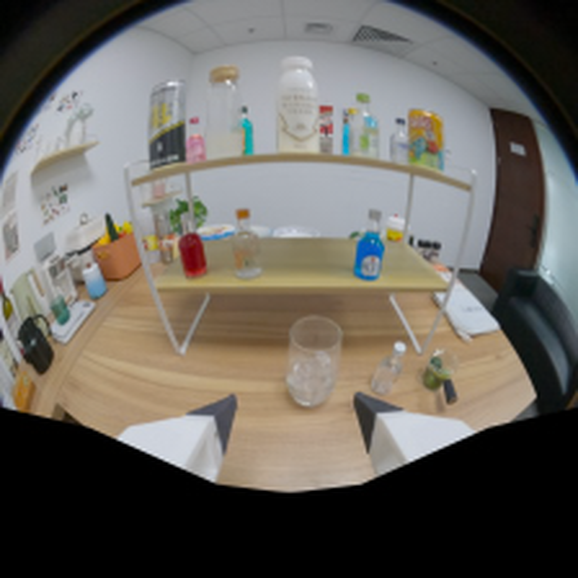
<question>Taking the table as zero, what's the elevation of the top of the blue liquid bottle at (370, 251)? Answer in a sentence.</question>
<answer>It reaches 25.3 cm.</answer>
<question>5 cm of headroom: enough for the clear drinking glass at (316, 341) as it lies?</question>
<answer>no</answer>
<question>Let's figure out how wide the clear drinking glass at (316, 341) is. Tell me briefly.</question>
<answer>Best guess: 6.2 cm.</answer>
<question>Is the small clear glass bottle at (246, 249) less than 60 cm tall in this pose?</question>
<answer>yes</answer>
